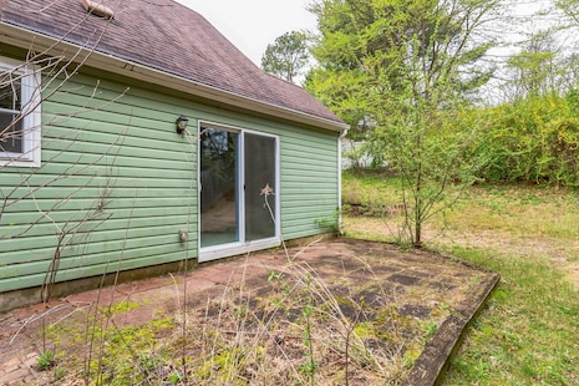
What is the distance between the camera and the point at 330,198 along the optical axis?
727cm

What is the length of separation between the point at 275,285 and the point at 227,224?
1.81 m

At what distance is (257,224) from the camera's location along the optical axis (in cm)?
548

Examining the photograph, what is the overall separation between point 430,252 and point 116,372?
489cm

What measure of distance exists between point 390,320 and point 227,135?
3399 mm

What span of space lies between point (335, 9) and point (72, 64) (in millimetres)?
12221

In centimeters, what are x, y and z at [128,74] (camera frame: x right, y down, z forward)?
(-178, -132, 364)

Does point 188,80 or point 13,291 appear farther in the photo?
point 188,80

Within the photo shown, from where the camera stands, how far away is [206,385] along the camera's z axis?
1822 millimetres

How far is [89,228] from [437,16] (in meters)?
13.0

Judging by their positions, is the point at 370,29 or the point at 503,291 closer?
the point at 503,291

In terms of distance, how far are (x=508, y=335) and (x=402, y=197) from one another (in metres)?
3.14

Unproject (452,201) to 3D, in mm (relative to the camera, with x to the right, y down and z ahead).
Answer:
(2603, 124, 5446)

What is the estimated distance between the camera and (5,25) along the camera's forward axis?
2.61 m

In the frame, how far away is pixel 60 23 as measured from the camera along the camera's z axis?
3336 millimetres

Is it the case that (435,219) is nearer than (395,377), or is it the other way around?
(395,377)

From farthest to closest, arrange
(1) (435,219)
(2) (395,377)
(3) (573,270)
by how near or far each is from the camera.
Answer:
(1) (435,219) → (3) (573,270) → (2) (395,377)

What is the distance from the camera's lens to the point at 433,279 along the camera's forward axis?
160 inches

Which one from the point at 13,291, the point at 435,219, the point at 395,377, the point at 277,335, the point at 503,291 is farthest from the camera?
the point at 435,219

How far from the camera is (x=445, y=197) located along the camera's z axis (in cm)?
541

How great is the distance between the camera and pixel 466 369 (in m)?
2.33

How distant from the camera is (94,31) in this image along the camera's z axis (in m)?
3.47

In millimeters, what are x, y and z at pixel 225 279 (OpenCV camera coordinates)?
(-765, 1028, 3992)
